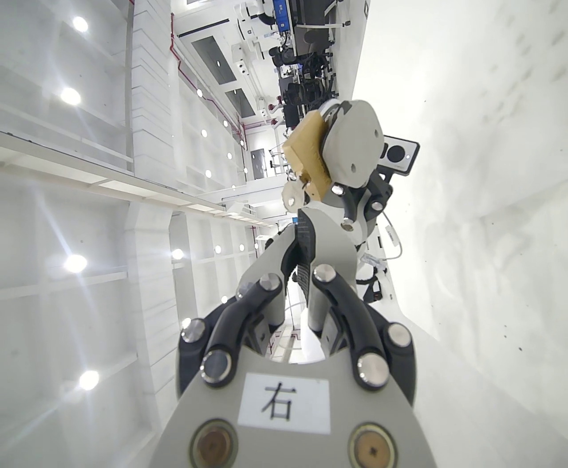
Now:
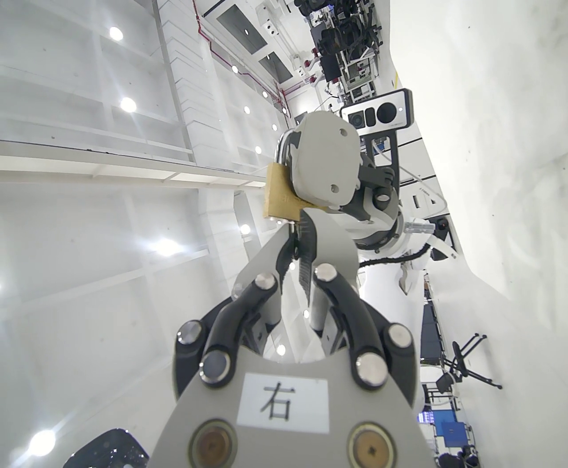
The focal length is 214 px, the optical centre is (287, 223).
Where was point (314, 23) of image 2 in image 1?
[282, 75]
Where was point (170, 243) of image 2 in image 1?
[81, 258]
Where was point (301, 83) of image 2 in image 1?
[262, 122]
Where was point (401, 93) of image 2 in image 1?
moved
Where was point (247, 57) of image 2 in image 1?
[214, 86]
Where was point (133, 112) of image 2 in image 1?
[75, 106]
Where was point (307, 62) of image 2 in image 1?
[271, 106]
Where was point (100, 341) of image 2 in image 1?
out of view
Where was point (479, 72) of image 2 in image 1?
[427, 139]
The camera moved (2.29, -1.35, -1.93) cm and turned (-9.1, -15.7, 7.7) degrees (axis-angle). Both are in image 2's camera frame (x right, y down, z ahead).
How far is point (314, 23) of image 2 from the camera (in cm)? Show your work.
Match in image 1: (282, 75)
Lens distortion: too large to triangulate
Depth by eye: about 400.3 cm
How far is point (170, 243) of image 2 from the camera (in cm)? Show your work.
Match in image 1: (81, 258)
Lens distortion: too large to triangulate
Depth by eye: about 367.3 cm
